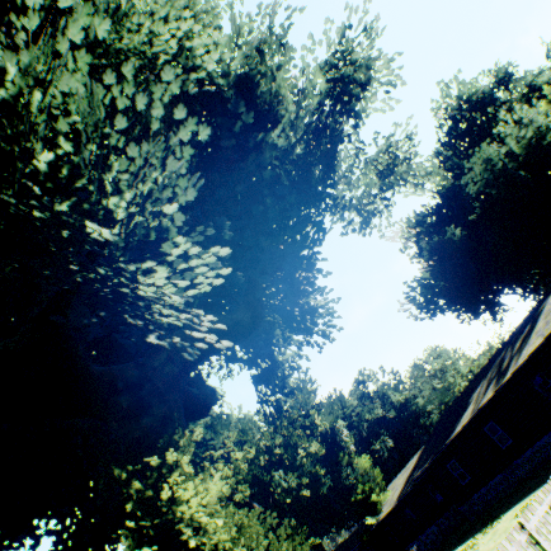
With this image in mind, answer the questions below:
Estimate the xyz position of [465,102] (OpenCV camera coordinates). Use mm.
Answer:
(19760, -17965, 40980)

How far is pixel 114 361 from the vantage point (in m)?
21.8

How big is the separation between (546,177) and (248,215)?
25.9 metres

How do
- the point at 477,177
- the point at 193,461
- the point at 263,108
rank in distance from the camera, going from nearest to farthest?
the point at 193,461, the point at 263,108, the point at 477,177

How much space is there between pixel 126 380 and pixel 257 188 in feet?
34.2

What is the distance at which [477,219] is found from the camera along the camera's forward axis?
32617 millimetres

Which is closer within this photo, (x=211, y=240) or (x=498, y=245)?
(x=211, y=240)

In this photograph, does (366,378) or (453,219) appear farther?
(366,378)

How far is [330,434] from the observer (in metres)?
45.4

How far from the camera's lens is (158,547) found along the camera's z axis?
8320mm

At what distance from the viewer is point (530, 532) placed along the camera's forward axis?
822cm

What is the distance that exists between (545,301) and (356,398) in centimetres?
3582

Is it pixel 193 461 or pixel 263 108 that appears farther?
pixel 263 108

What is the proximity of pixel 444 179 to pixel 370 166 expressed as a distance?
22.6 meters

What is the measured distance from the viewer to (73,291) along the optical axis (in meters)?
12.4

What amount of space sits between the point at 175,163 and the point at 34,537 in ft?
51.4

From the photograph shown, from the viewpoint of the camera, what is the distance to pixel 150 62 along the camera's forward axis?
1564 centimetres

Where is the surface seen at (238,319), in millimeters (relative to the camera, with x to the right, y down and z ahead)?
(-1805, 2227, 20680)

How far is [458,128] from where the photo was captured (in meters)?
42.8

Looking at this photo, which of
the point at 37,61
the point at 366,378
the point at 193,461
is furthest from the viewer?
the point at 366,378

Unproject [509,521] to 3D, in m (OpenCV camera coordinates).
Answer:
(10.49, 11.02, 16.74)

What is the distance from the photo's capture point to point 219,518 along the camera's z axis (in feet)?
29.1

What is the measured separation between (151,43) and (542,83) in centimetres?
3831
